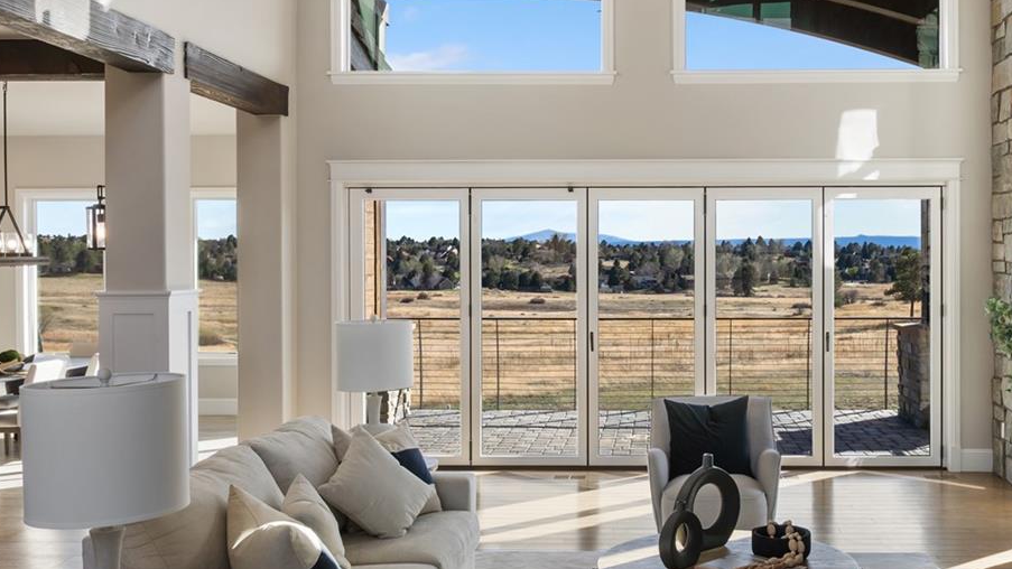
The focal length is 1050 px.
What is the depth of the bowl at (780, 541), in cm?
464.7
